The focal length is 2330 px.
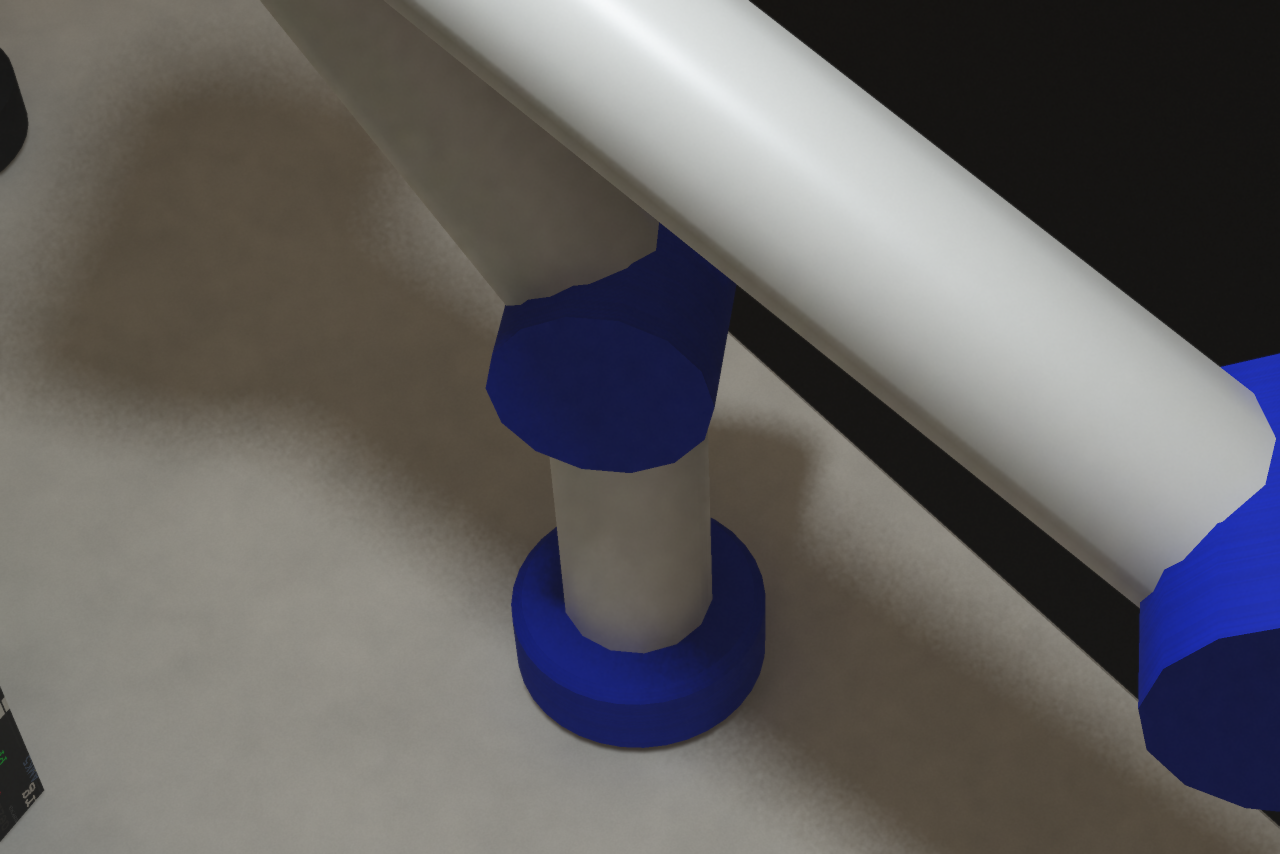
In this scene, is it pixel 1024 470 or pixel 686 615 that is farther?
pixel 686 615

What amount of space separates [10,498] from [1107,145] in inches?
47.60

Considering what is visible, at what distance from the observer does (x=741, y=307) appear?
1817 millimetres

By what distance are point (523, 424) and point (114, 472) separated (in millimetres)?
276

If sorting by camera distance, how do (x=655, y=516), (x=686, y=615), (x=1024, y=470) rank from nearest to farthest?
(x=1024, y=470)
(x=655, y=516)
(x=686, y=615)

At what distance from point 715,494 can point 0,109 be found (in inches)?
14.78

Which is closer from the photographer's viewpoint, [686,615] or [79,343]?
[686,615]

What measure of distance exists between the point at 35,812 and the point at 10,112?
357 millimetres

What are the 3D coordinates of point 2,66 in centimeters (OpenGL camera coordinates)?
(-28.7, 16.2, -105.0)

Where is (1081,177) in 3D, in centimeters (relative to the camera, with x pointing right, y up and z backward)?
(35.9, 20.3, -189.8)

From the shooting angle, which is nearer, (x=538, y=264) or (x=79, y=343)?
(x=538, y=264)

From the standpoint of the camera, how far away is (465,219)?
674 mm

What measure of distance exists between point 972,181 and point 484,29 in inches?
4.60

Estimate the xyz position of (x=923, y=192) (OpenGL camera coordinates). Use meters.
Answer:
(0.063, 0.052, -0.516)

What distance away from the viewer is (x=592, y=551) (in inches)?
30.92

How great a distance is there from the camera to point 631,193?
1.778 feet

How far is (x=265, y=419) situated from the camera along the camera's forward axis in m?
0.950

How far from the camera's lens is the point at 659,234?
2.316ft

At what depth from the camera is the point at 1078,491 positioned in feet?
1.665

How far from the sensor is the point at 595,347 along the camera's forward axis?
2.260 feet

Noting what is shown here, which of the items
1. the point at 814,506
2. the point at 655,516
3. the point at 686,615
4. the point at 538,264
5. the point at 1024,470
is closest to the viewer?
the point at 1024,470

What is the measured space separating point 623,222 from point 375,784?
252mm

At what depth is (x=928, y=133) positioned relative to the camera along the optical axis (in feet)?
6.367
